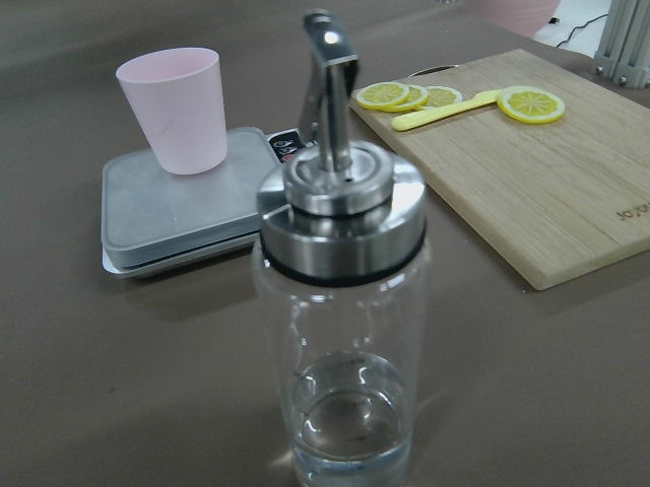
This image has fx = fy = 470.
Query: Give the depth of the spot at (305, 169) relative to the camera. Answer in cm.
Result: The range from the camera to the spot at (305, 169) is 13.7 cm.
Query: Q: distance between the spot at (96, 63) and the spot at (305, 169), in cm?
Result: The spot at (96, 63) and the spot at (305, 169) are 75.0 cm apart.
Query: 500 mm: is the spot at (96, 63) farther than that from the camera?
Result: yep
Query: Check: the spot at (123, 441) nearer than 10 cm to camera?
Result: nope
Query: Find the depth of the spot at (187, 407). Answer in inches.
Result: From the lens, the spot at (187, 407) is about 10.7 in away.
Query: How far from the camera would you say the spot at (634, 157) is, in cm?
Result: The z-distance from the camera to the spot at (634, 157) is 39.4 cm.
